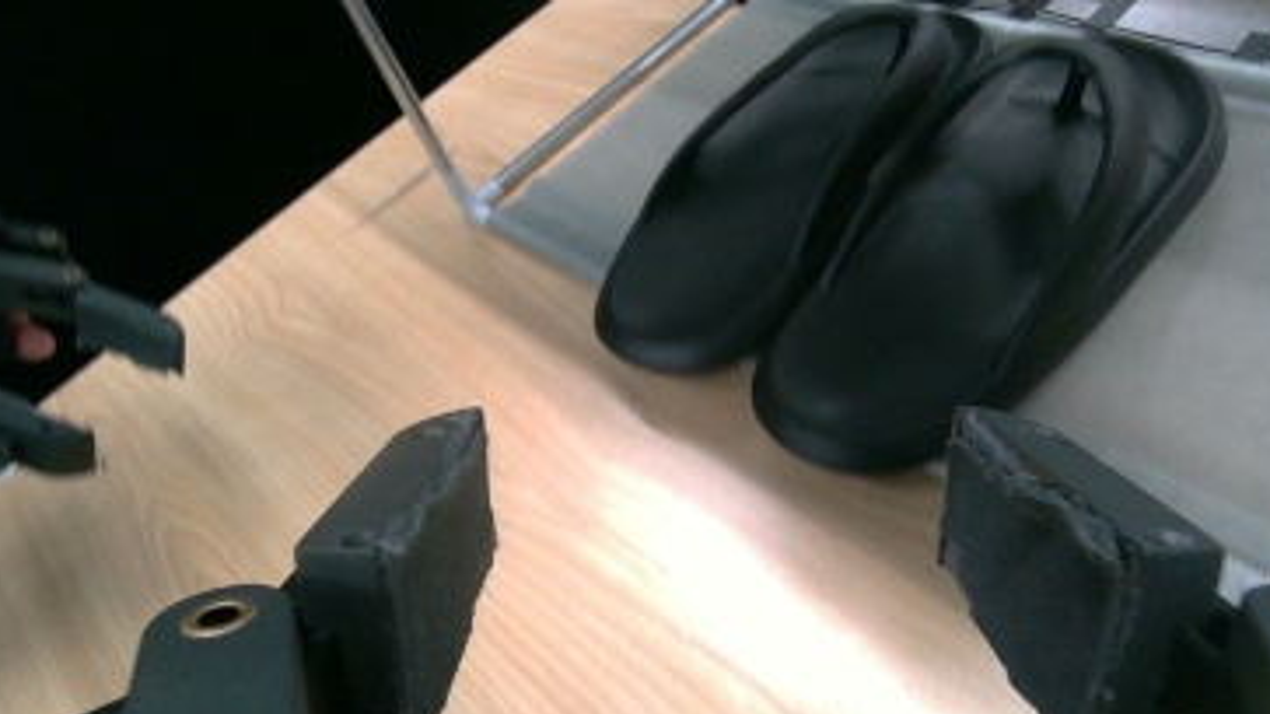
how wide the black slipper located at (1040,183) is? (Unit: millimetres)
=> around 107 millimetres
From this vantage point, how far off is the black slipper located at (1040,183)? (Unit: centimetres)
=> around 30.9 centimetres
